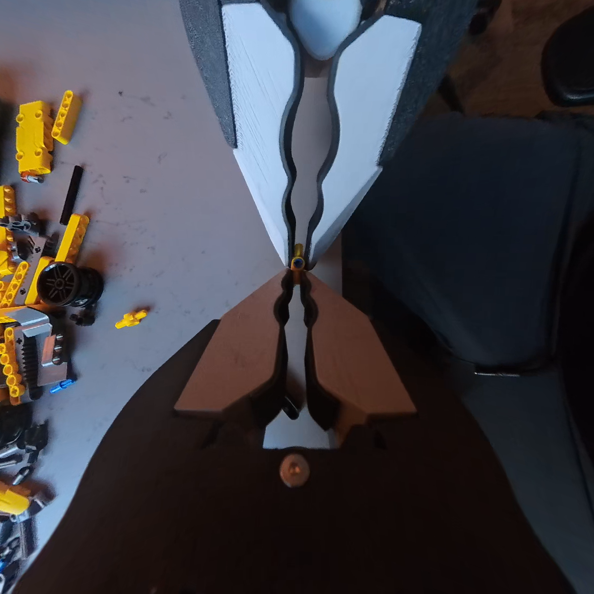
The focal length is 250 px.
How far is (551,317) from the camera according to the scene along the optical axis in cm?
22.4

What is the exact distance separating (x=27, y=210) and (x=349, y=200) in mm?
254

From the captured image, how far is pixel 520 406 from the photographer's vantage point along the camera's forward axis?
22.9 cm

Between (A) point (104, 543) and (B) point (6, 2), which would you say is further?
(B) point (6, 2)

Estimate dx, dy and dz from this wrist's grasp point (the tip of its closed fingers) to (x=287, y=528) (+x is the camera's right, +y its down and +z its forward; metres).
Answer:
(-0.001, 0.055, -0.110)

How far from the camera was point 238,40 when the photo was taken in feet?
0.276

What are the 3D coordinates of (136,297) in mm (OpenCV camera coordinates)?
(-116, 0, 180)

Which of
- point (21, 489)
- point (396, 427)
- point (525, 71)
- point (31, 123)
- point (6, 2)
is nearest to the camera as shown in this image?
point (396, 427)

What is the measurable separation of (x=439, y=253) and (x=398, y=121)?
0.197m

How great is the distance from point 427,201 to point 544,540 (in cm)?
32.4

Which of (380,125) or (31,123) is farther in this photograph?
(31,123)

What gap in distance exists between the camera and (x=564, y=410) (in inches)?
8.61

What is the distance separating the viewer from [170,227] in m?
0.182

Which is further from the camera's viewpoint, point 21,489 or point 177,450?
point 21,489

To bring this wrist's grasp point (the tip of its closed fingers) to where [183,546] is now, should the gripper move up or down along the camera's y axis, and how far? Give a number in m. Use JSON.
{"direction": "down", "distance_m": 0.056}

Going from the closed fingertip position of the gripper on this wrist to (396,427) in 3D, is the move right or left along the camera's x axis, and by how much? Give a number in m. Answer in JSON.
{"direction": "right", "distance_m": 0.025}

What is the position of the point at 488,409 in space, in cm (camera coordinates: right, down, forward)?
(18.5, 10.9, 24.1)

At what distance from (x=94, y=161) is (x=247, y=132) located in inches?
6.78

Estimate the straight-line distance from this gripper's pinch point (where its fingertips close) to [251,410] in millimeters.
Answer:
97

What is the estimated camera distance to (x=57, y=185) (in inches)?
7.75

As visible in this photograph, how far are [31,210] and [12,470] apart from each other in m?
0.194

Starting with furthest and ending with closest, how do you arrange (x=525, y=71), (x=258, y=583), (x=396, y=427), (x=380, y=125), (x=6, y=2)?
(x=525, y=71)
(x=6, y=2)
(x=380, y=125)
(x=396, y=427)
(x=258, y=583)

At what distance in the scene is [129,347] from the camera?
17.7 centimetres

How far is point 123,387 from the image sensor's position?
0.575 ft

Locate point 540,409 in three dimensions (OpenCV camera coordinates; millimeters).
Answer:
(218, 101, 224)

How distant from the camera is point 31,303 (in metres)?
0.182

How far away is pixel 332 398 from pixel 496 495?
1.46 inches
